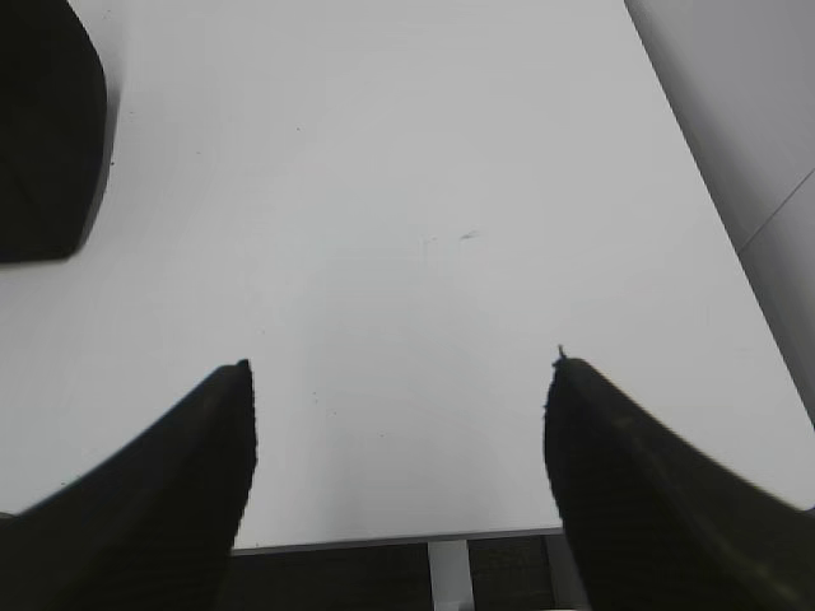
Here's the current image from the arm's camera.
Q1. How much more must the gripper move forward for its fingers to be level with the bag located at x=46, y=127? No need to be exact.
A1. 25 cm

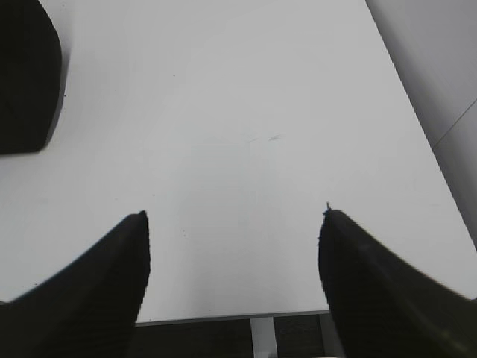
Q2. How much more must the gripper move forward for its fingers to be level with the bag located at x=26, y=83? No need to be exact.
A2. 24 cm

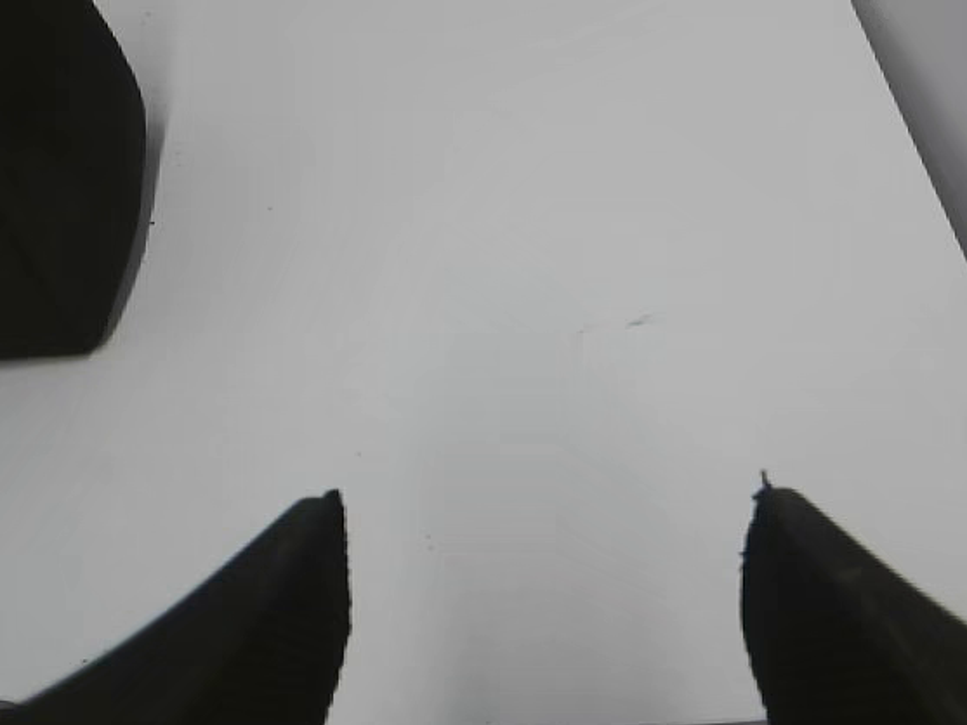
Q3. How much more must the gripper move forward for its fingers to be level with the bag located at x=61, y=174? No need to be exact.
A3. 25 cm

